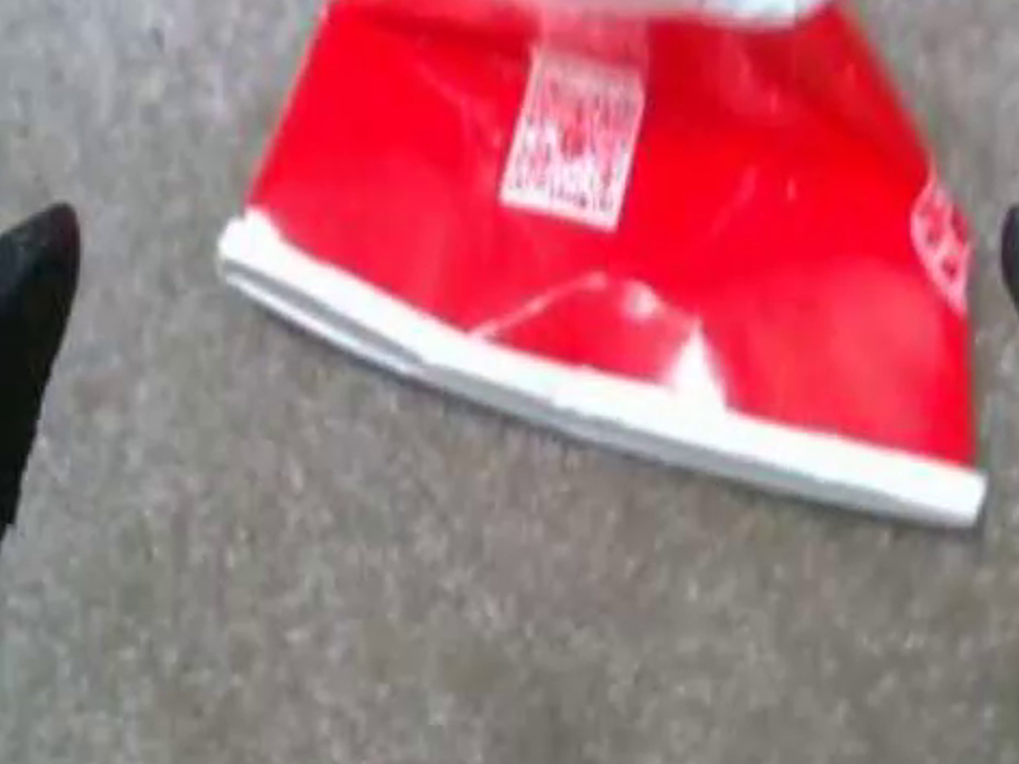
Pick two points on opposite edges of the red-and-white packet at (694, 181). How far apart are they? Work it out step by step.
Actual size ≈ 15.1 cm
Opposite edges: (300, 72), (968, 257)
Size in pixels = √((968 - 300)² + (257 - 72)²) = 693 px
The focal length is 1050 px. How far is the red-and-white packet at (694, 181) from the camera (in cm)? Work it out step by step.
Depth = focal length × actual size / size in pixels = 1050 × 15.1 / 693 = 22.9 cm
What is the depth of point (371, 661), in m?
0.226
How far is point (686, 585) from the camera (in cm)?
22.1
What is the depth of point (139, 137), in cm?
28.8
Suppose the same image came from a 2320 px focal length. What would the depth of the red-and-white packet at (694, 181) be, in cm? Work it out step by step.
Depth = focal length × actual size / size in pixels = 2320 × 15.1 / 693 = 50.6 cm
